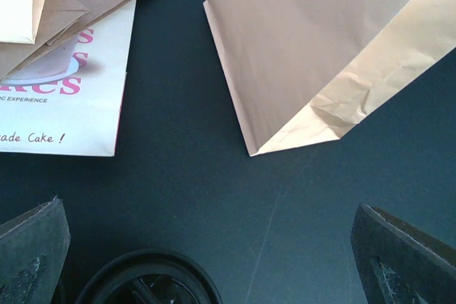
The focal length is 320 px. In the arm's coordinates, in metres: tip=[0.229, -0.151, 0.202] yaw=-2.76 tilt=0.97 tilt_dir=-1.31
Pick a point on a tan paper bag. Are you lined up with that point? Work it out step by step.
Tan paper bag: at (330, 12)
Spot straight below the gripper: (180, 256)
Gap right in the picture ≈ 0.079 m
Gap up in the picture ≈ 0.131 m
Picture right, in the arm's axes = (cos(yaw), sin(yaw)) = (cos(-2.76), sin(-2.76)) = (-0.928, -0.372)
Picture up, in the arm's axes = (-sin(yaw), cos(yaw)) = (0.372, -0.928)
Move = gap right * picture right + gap up * picture up = 0.079 * (-0.928, -0.372) + 0.131 * (0.372, -0.928) = (-0.025, -0.151) m
Goal = tip + move = (0.229, -0.151) + (-0.025, -0.151) = (0.204, -0.302) m
Length of the move = sqrt((-0.025)^2 + (-0.151)^2) = 0.153 m
Lined up (within 0.02 m)? 0.153 >= 0.02, so no
